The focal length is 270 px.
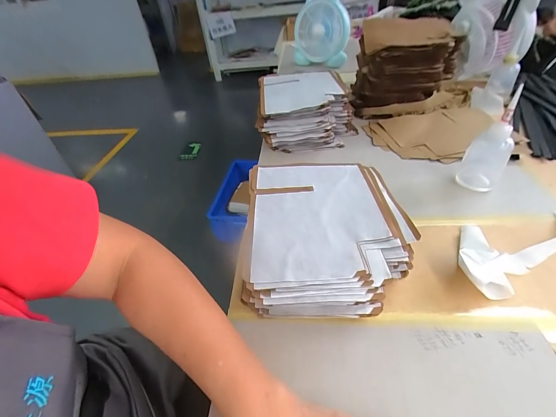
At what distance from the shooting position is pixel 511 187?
0.496 meters

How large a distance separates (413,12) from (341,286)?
144.2 centimetres

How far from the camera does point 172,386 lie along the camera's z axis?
36.1cm

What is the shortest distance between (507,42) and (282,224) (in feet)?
2.846

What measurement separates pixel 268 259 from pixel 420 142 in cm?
50.0

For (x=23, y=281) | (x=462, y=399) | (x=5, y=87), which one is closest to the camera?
(x=23, y=281)

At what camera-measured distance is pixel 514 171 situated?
20.69 inches

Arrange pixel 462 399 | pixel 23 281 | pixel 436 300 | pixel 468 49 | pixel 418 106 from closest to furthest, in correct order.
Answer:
pixel 23 281, pixel 462 399, pixel 436 300, pixel 418 106, pixel 468 49

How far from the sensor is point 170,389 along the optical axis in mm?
358

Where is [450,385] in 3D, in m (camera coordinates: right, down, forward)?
(0.176, 0.180, 0.280)

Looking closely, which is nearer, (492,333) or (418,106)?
(492,333)

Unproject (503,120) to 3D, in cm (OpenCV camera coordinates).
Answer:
(35.8, -13.9, 43.5)

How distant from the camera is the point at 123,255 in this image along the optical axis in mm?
273

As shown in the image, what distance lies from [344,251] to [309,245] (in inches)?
1.74

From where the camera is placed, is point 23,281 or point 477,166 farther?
point 477,166

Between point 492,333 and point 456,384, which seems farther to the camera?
point 492,333

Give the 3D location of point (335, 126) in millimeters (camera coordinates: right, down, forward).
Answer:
(129, -184, 615)

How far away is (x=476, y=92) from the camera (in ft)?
2.418

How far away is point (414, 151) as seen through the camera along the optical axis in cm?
60.6

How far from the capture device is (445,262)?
1.283 feet

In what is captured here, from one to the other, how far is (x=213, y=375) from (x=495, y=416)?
0.267 meters

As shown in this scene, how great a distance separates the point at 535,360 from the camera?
0.292 m

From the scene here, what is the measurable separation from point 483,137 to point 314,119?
0.308 meters
